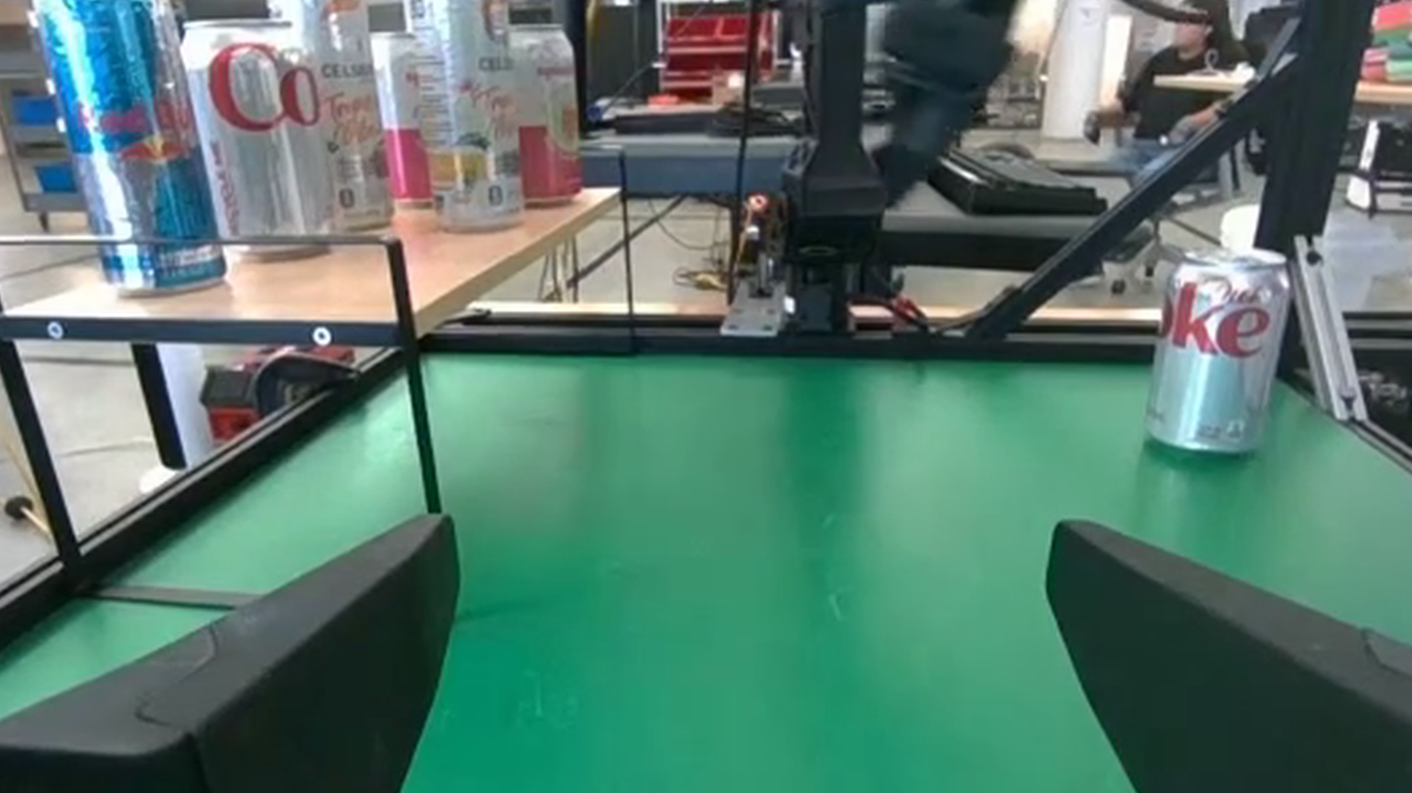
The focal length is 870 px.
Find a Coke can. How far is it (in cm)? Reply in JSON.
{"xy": [254, 84], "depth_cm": 44.3}
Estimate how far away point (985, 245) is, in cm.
97.4
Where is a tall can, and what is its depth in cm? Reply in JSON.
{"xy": [106, 22], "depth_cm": 36.5}
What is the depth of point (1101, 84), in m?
3.33
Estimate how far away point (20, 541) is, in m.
2.08
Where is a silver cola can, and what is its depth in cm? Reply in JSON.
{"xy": [1227, 286], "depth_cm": 51.3}
